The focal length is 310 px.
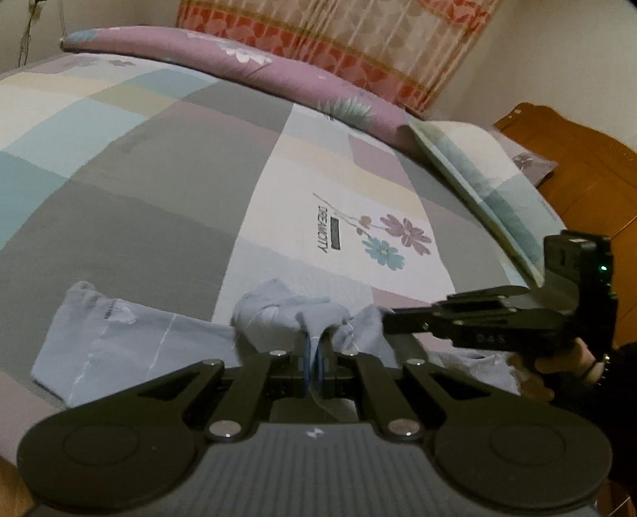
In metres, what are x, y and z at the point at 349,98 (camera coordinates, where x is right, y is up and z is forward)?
(0.096, 0.504, 0.861)

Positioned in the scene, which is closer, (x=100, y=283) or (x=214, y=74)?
(x=100, y=283)

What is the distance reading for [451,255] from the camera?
54.7 centimetres

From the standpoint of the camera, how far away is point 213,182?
1.250 feet

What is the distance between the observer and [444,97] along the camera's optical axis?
2.220 metres

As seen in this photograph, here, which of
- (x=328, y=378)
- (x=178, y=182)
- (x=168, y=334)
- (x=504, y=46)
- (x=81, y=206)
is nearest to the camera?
(x=328, y=378)

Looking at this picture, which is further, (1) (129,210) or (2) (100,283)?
(1) (129,210)

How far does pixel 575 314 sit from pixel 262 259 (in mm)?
300

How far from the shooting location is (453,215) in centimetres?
71.7

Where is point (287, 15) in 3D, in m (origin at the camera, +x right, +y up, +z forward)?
(-0.223, 1.829, 1.739)

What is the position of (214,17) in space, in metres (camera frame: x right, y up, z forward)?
(-0.785, 1.860, 1.688)

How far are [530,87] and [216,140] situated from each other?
220.6cm

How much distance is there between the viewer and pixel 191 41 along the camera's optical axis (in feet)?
2.402

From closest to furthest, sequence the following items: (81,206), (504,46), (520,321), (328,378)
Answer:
(328,378)
(520,321)
(81,206)
(504,46)

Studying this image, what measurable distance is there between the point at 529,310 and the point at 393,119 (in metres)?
0.866

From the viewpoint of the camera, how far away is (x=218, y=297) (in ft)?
0.865

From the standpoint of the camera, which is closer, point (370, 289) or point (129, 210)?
point (129, 210)

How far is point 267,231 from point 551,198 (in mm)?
1294

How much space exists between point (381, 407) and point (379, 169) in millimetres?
700

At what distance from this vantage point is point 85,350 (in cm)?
16.8

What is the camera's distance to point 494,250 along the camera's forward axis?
69.3cm

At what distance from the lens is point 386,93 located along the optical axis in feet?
7.201

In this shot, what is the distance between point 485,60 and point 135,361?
2971 mm
